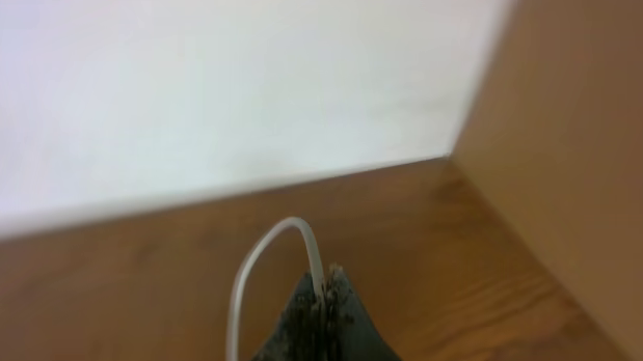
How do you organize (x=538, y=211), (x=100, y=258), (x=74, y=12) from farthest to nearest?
(x=538, y=211) → (x=100, y=258) → (x=74, y=12)

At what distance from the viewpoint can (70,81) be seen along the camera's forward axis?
35.9 cm

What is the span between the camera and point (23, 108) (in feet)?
1.190

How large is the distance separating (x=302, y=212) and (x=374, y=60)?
243mm

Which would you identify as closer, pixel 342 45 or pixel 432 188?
pixel 342 45

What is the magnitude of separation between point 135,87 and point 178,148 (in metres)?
0.102

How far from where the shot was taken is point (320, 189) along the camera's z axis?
21.86 inches

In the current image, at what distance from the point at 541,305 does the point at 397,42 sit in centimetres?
39.6

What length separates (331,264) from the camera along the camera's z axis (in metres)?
0.459

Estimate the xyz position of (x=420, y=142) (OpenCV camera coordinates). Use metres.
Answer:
(0.179, -0.069, 0.617)

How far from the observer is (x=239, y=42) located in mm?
390

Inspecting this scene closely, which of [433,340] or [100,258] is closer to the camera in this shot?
[433,340]

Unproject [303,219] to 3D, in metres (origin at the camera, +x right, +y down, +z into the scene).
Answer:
(-0.027, 0.059, 0.509)

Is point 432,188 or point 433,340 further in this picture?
point 432,188

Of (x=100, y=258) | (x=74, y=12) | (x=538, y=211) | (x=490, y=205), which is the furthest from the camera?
(x=490, y=205)

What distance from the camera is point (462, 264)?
476 millimetres

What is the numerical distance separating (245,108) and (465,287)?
38.0 cm

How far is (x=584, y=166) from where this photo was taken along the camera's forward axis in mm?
430

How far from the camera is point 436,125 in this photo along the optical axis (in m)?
0.600

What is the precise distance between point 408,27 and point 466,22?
93 millimetres

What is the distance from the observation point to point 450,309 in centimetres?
42.6

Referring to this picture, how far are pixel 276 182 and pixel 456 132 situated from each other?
344 millimetres

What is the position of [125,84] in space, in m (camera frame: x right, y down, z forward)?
(-0.226, -0.111, 0.381)
